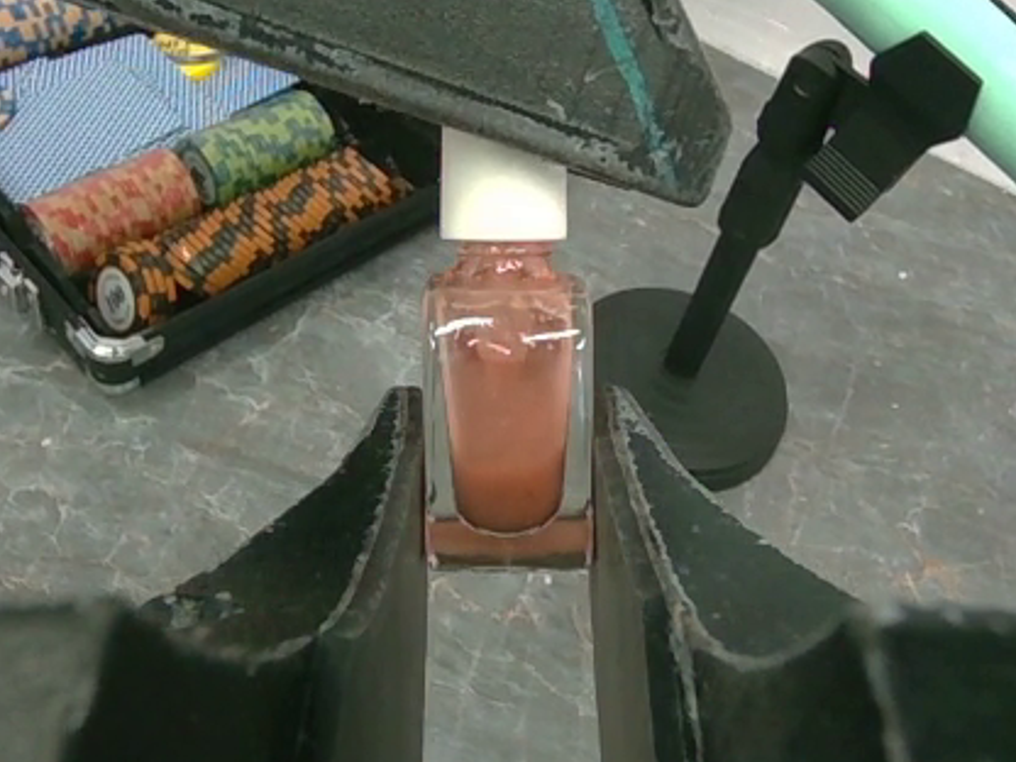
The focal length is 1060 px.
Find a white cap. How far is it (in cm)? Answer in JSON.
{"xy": [499, 186], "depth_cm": 12.7}
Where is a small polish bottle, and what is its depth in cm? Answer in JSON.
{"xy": [506, 308], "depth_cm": 12.2}
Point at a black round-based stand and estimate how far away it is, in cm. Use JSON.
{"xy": [724, 409], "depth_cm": 47.4}
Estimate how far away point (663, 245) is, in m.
0.564
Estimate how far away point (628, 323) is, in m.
0.498
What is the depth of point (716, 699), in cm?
5.2
